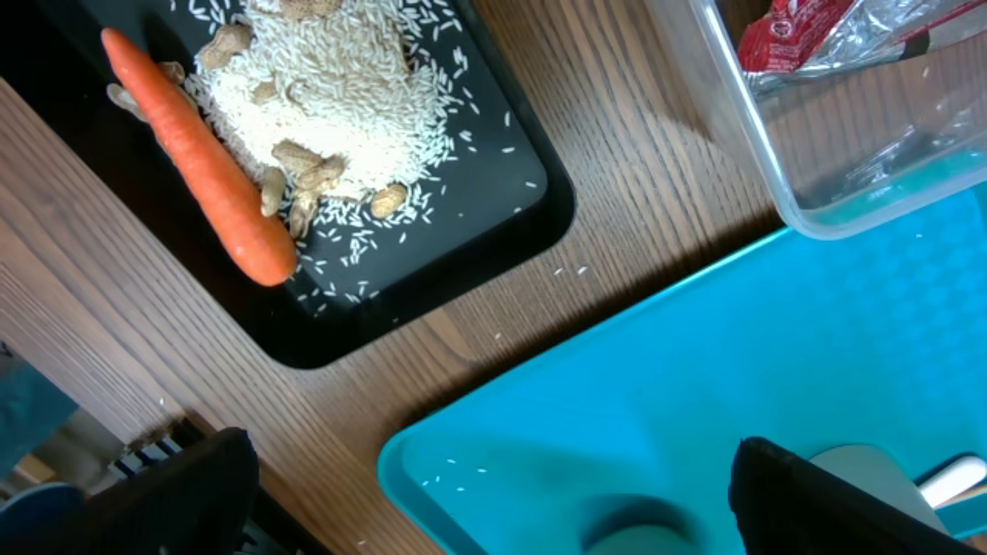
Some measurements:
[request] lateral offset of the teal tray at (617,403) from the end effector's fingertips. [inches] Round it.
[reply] Right 3 in.
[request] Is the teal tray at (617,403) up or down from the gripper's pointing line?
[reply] Down.
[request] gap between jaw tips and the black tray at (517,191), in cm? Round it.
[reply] Approximately 19 cm.
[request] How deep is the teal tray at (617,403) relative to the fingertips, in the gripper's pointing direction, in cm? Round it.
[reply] Approximately 19 cm.
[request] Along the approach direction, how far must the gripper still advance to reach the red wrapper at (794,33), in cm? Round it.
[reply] Approximately 15 cm.
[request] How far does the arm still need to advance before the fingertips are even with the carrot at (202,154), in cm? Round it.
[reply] Approximately 17 cm.
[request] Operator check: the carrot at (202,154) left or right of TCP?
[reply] Left.
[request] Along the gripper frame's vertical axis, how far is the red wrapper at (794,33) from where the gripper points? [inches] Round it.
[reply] Up 3 in.
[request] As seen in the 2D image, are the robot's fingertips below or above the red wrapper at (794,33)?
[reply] Below.
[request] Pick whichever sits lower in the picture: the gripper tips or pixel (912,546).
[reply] Pixel (912,546).
